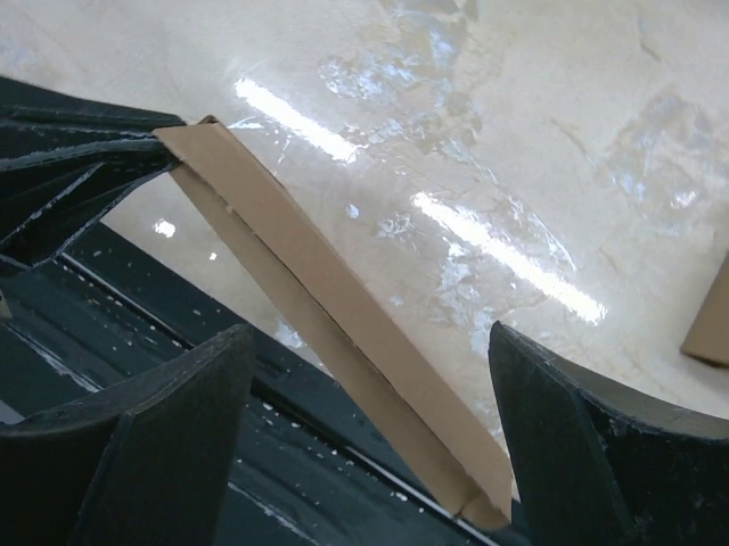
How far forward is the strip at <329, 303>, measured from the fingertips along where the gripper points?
About 0.026 metres.
